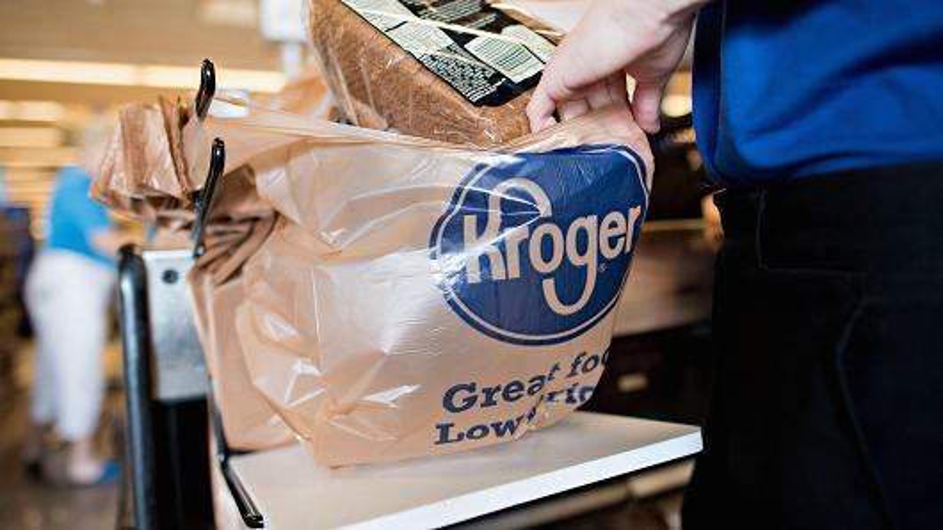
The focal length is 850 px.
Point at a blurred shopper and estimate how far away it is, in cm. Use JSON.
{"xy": [72, 321], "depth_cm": 346.6}
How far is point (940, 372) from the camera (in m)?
0.72
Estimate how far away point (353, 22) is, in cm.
96.0
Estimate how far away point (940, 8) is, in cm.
70.4
